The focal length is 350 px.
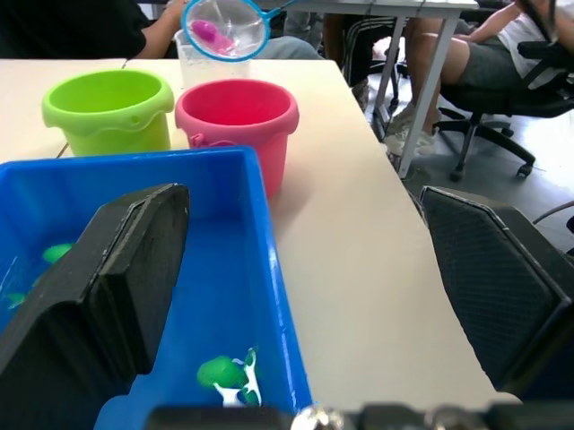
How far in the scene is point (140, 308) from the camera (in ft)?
0.206

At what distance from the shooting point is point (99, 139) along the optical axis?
289 mm

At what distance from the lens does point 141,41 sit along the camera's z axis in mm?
843

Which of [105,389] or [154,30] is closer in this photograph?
[105,389]

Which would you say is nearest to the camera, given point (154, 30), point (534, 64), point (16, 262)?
point (16, 262)

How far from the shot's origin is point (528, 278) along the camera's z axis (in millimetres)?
60

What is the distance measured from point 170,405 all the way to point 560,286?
179 mm

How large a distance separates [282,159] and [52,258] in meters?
0.202

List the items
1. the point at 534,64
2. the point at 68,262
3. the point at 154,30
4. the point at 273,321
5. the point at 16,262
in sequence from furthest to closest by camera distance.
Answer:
the point at 534,64 → the point at 154,30 → the point at 16,262 → the point at 273,321 → the point at 68,262

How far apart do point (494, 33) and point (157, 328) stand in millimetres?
1726

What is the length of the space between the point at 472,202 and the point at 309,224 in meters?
0.239

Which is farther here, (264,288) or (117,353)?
(264,288)

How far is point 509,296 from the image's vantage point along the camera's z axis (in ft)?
0.208

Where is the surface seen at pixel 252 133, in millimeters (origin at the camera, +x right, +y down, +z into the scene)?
(-25, -64, 275)

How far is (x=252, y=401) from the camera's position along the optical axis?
6.74 inches

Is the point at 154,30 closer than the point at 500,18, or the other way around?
the point at 154,30

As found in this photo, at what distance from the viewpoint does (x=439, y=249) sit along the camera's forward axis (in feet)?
0.294

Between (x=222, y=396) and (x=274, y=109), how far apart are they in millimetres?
249

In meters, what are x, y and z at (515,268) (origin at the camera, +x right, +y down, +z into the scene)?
(0.042, 0.010, 0.062)

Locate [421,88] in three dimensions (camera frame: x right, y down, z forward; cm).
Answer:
(51.2, -46.7, 128.3)

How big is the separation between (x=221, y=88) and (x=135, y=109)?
81 millimetres

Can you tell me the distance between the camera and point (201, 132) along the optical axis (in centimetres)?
27.7

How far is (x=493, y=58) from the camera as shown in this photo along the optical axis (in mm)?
1273
